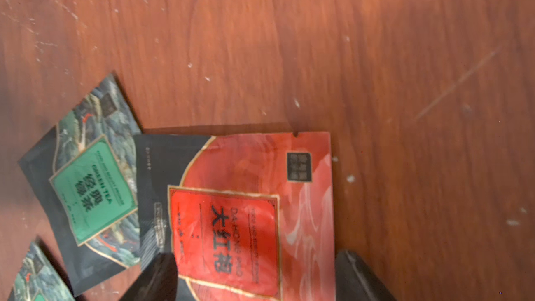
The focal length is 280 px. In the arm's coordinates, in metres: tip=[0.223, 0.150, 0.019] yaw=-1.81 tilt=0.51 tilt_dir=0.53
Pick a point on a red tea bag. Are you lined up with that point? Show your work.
Red tea bag: at (261, 177)
Going straight down, the gripper lands at: (268, 253)
Error right in the image ~ -0.003 m
Error up in the image ~ 0.027 m
Image right, in the arm's axes = (cos(yaw), sin(yaw)) = (cos(-1.81), sin(-1.81)) = (-0.237, -0.972)
Image up, in the arm's axes = (-sin(yaw), cos(yaw)) = (0.972, -0.237)
Move = error right * image right + error up * image up = -0.003 * (-0.237, -0.972) + 0.027 * (0.972, -0.237) = (0.027, -0.003) m
Target = tip + move = (0.223, 0.150) + (0.027, -0.003) = (0.250, 0.147) m
Length of the move = sqrt(0.027**2 + (-0.003)**2) = 0.027 m
Lined up (within 0.02 m)? 0.027 >= 0.02, so no
